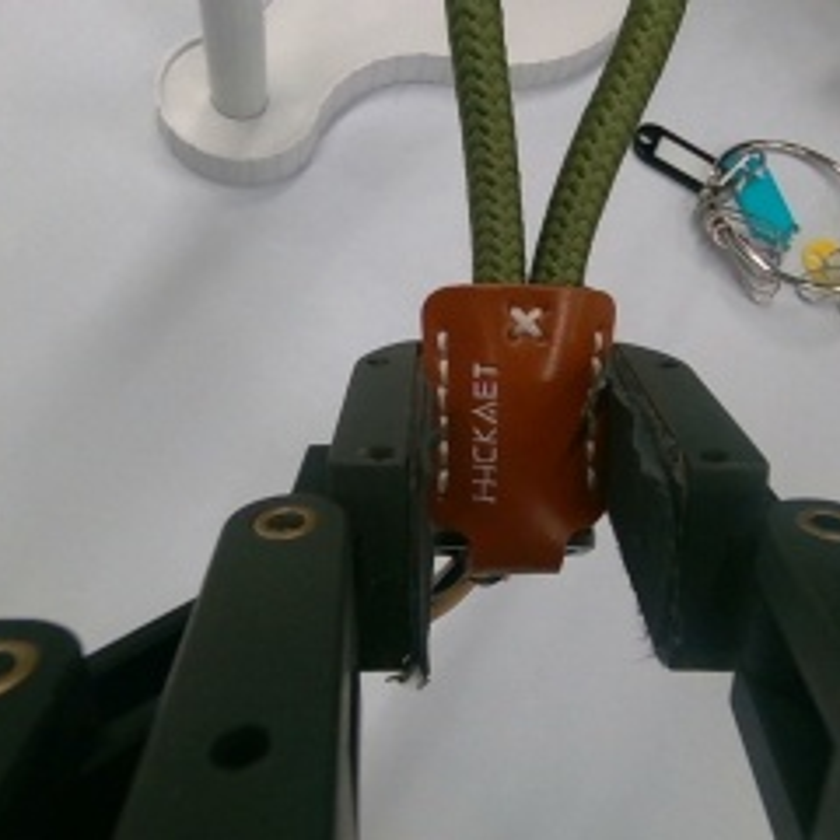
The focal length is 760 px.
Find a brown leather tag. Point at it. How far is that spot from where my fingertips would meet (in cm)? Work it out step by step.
Where the fingertips would meet: pixel (502, 387), depth: about 10.8 cm
Brown leather tag: pixel (516, 341), depth: about 9.8 cm
Forward = object depth - fingertip depth = 9.8 - 10.8 = -1.0 cm
Right of the fingertips: about 0.1 cm
Down from the fingertips: about -0.6 cm
Distance = sqrt(forward^2 + right^2 + down^2) = sqrt((-1.0)^2 + 0.1^2 + (-0.6)^2) = 1.2 cm
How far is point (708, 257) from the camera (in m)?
0.320
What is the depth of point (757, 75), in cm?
35.7
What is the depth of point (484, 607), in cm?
25.7
